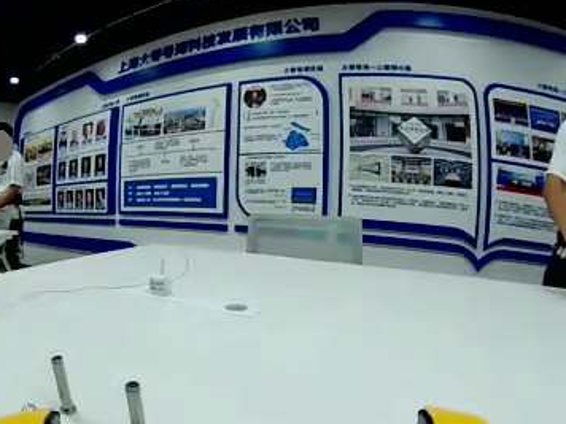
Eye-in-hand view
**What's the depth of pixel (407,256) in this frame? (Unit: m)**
Approximately 2.113 metres.

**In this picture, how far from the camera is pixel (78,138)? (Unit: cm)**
Around 311.4 centimetres.

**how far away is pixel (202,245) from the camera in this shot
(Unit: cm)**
It's 263.2 centimetres away.

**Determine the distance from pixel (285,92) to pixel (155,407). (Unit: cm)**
It's about 235.4 centimetres.

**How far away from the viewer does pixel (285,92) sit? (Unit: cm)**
Roughly 235.7 centimetres from the viewpoint.

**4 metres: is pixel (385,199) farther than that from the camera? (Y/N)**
N

